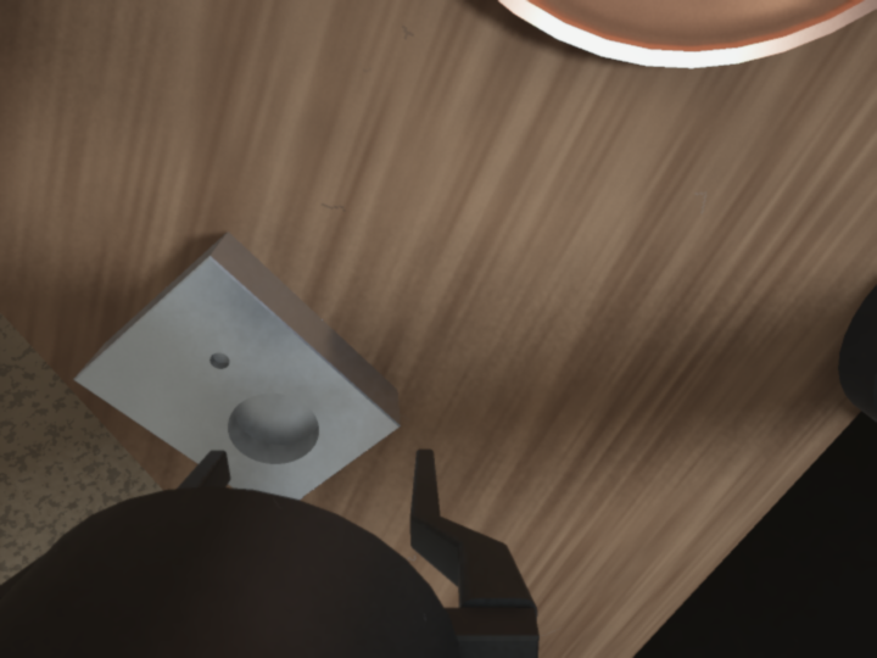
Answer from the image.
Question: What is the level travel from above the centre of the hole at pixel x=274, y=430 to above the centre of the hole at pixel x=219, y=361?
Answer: 2.9 centimeters

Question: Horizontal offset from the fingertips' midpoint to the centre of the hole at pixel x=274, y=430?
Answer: 2.6 centimeters

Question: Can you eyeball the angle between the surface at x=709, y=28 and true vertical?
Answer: 64°

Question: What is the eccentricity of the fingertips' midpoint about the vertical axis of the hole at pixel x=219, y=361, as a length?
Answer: 3.3 centimeters

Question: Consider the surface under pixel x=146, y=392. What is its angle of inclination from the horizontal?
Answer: 0°

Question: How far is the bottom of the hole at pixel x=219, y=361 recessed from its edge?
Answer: 0.3 centimeters

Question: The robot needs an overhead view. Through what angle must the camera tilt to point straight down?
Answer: 29°

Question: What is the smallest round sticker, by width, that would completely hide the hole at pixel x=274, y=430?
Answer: 2.8 centimeters

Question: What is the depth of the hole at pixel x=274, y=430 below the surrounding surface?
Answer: 1.0 centimeters

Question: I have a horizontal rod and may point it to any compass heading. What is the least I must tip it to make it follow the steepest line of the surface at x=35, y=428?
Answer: 46°

